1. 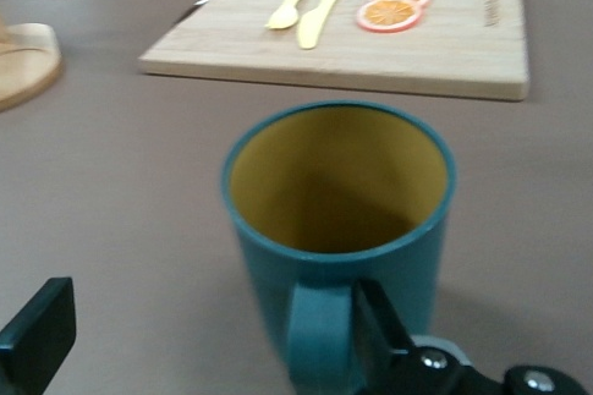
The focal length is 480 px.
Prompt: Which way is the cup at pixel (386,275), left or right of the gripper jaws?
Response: right

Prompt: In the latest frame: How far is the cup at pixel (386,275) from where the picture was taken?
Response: about 14.8 cm

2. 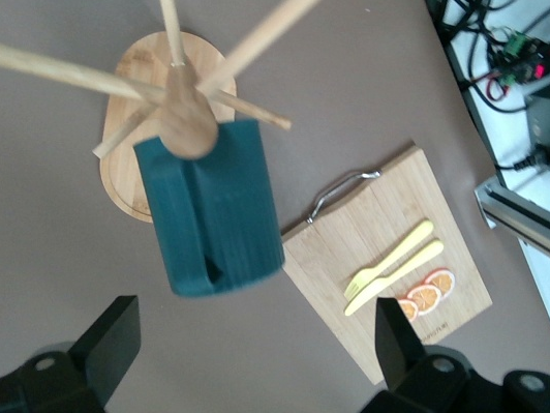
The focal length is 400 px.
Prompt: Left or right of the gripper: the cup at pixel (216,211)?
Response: left

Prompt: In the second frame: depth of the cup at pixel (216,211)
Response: about 21.6 cm

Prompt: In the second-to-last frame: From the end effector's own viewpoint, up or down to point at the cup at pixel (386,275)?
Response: up

